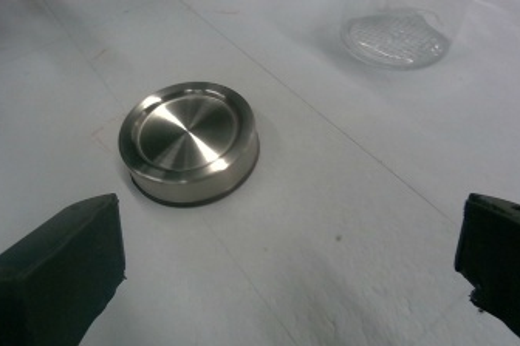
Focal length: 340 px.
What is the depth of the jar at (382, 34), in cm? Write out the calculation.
Actual span ≈ 8.0 cm
Edge pixels: (341, 34), (455, 34)
Span in the image = 455 - 341 = 114 px
Depth = focal length × actual span / span in the image = 340 × 8.0 / 114 = 23.9 cm
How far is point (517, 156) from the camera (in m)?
0.176
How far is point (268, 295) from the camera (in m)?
0.145
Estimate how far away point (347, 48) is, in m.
0.234
